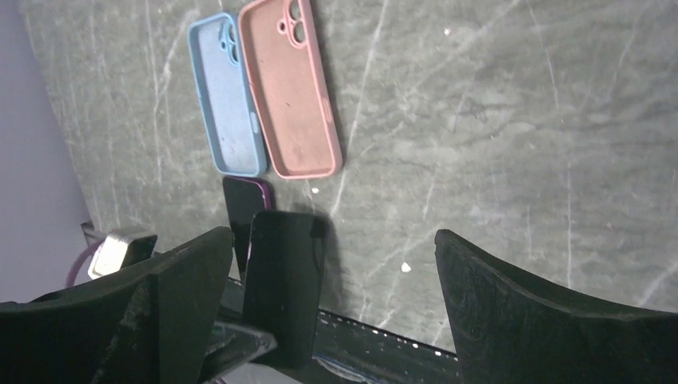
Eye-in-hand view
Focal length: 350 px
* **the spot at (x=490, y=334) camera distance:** 9.1 centimeters.
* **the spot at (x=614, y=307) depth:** 6.7 centimeters.
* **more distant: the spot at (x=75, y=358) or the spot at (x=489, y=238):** The spot at (x=489, y=238).
